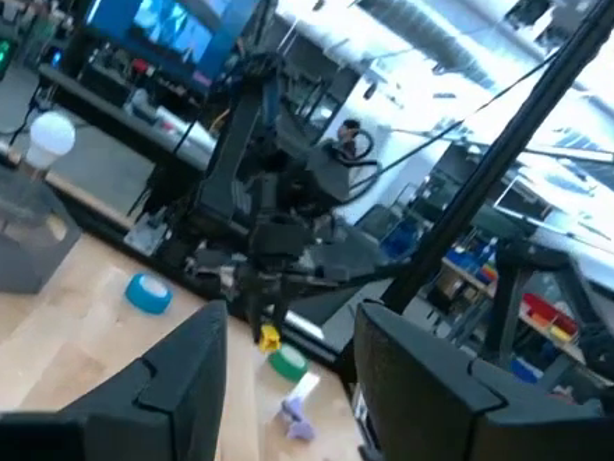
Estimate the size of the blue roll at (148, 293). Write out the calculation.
Actual span ≈ 6.2 cm
Opposite edges: (129, 282), (168, 306)
Span in the image = √((168 - 129)² + (306 - 282)²) = 46 px
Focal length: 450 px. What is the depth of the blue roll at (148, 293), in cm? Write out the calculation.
Distance from the camera = focal length × actual span / span in the image = 450 × 6.2 / 46 = 60.7 cm
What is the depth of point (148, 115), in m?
1.120
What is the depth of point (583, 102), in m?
4.156
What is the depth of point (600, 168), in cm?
451.1
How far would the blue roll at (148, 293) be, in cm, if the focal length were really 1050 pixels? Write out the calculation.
Distance from the camera = focal length × actual span / span in the image = 1050 × 6.2 / 46 = 141.5 cm
